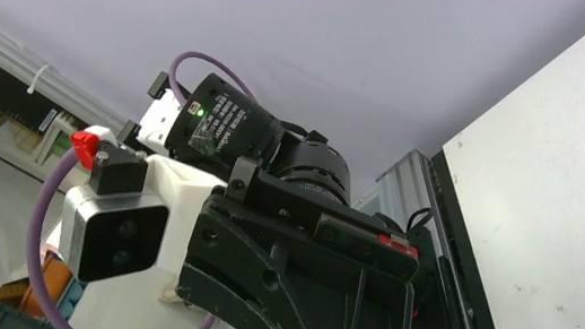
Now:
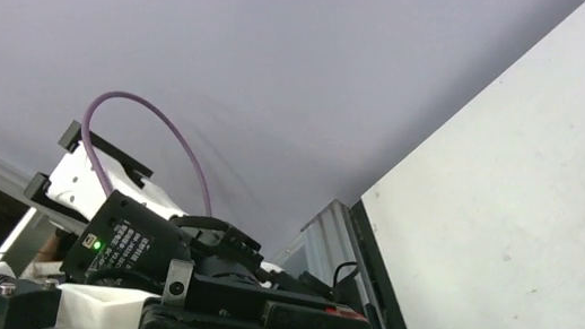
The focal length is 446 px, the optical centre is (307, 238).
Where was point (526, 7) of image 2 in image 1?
out of view
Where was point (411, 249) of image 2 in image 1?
[493, 201]
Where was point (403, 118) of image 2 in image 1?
[496, 62]
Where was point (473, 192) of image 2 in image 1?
[571, 142]
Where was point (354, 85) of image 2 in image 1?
[443, 24]
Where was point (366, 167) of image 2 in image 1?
[450, 117]
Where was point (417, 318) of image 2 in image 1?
[494, 273]
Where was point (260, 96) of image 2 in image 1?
[342, 36]
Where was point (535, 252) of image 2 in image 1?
out of view
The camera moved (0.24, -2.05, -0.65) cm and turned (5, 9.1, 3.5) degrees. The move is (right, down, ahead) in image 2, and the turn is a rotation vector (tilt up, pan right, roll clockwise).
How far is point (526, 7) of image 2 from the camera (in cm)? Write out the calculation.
Match in image 1: out of view, so can't triangulate
Depth by eye ~ 62.8 cm
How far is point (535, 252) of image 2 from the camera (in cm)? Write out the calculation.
Match in image 1: out of view, so can't triangulate
Depth by eye ~ 42.7 cm
